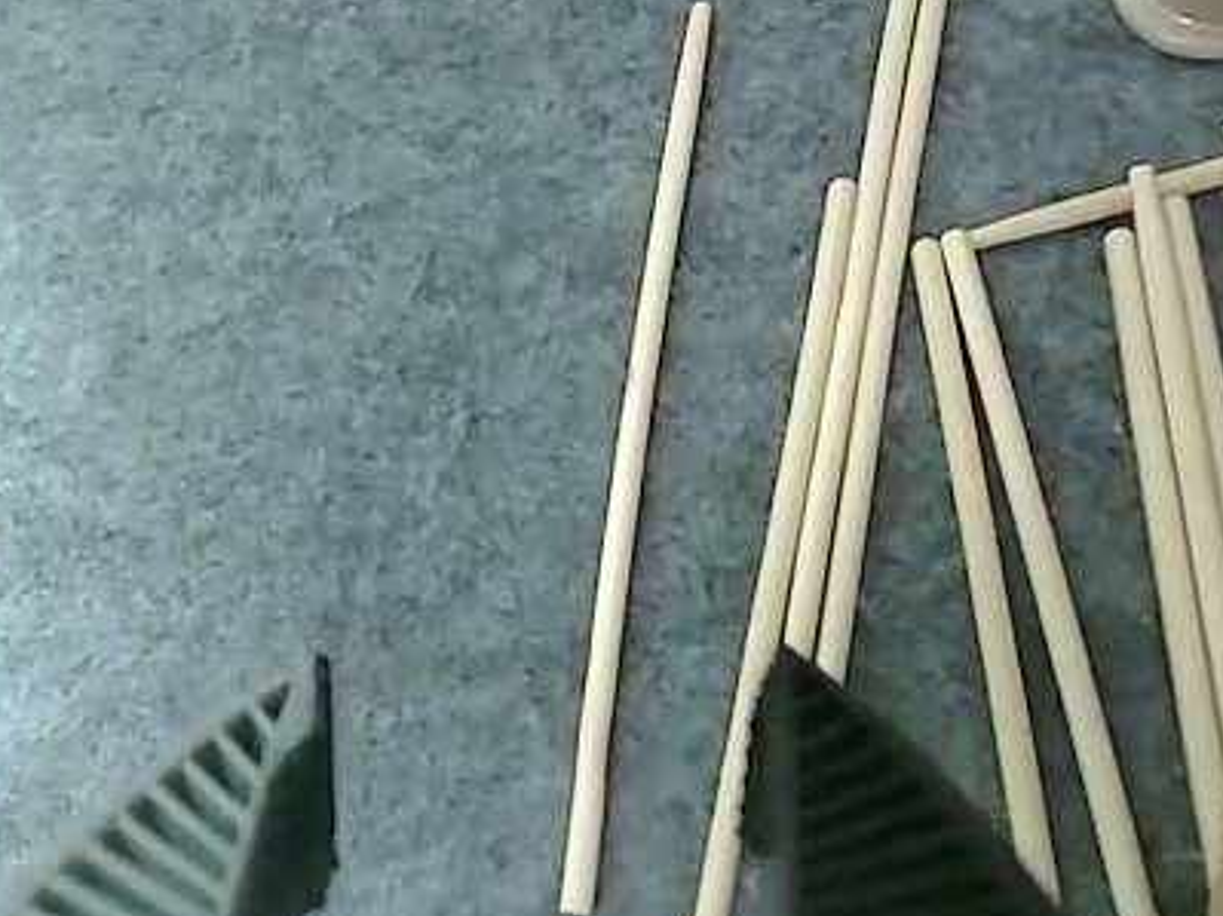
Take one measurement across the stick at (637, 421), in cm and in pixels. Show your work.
True size ≈ 19.0 cm
Edges: (572, 915), (693, 7)
Apparent size = √((693 - 572)² + (915 - 7)²) = 916 px
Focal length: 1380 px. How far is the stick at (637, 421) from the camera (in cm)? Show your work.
Depth = focal length × true size / apparent size = 1380 × 19.0 / 916 = 28.6 cm
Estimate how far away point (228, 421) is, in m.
0.292
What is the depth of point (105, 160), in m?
0.321
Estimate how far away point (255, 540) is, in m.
0.282
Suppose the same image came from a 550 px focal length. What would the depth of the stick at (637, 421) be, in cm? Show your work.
Depth = focal length × true size / apparent size = 550 × 19.0 / 916 = 11.4 cm
